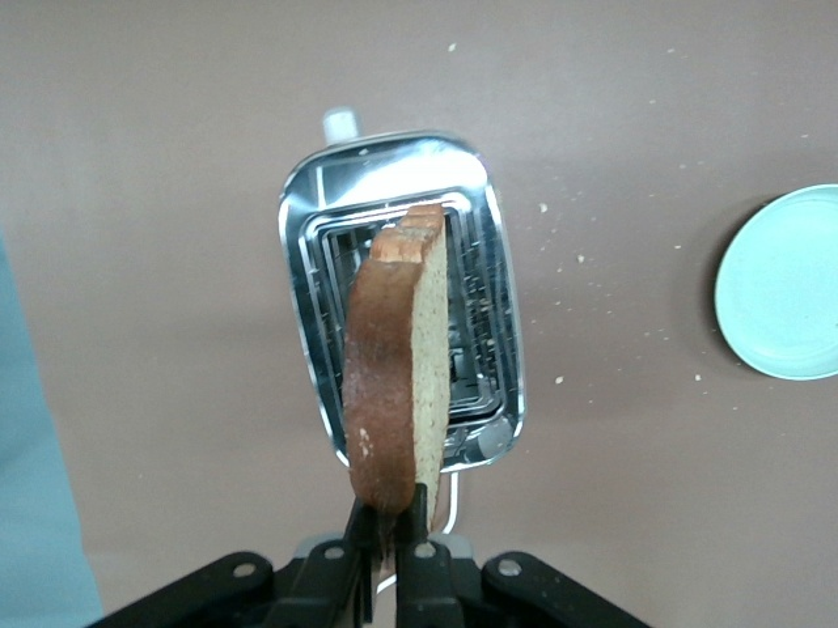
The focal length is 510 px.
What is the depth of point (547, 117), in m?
0.49
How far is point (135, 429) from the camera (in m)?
0.57
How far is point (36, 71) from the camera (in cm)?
49.4
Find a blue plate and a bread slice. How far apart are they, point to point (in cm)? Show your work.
Blue plate: pixel (778, 274), depth ≈ 51.6 cm
Bread slice: pixel (397, 389), depth ≈ 12.5 cm
Gap in the image plane ≈ 37.7 cm
Depth gap = 51.6 - 12.5 = 39.1 cm
Distance = √(gap in the image plane² + depth gap²) = √(37.7² + 39.1²) = 54.3 cm
